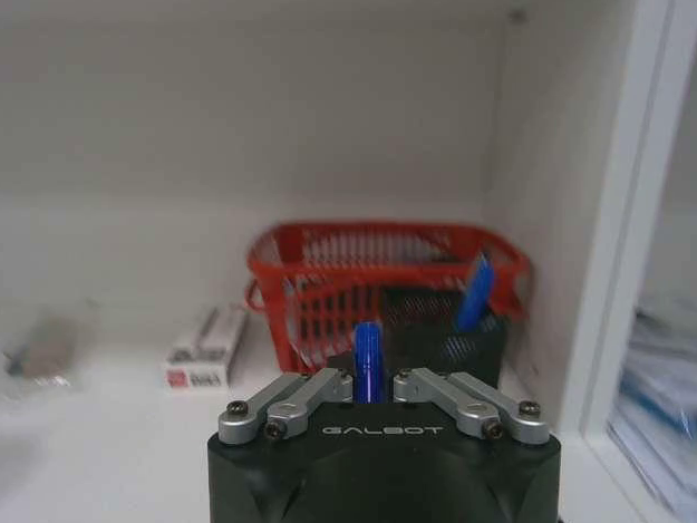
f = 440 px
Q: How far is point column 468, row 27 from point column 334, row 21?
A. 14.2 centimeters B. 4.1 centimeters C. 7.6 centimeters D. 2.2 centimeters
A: A
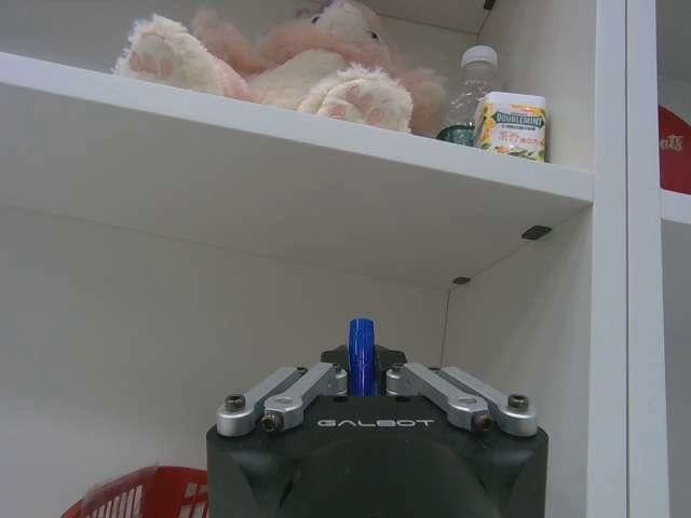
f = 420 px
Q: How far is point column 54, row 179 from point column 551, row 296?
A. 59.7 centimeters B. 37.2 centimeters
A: B
